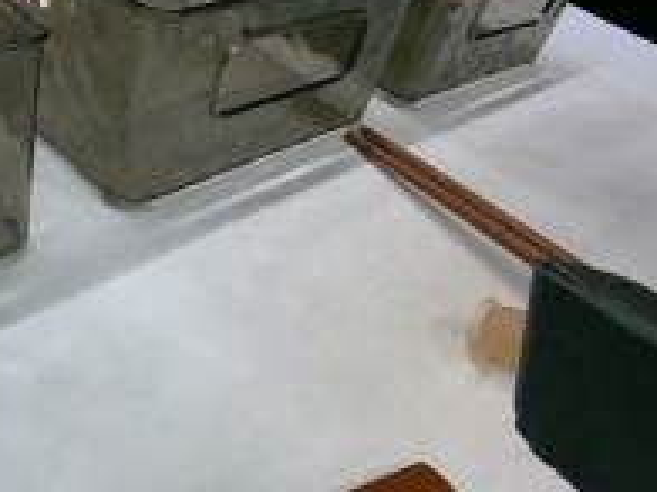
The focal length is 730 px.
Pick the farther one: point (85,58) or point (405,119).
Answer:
point (405,119)
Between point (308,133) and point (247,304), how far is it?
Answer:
11.0 centimeters
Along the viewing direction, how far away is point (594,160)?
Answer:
40.0 centimeters
